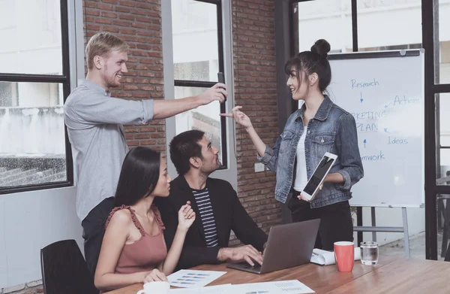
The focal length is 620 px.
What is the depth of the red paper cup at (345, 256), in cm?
238.3
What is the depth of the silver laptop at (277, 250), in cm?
239.8
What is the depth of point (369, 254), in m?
2.496
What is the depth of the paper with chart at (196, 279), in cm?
229.7
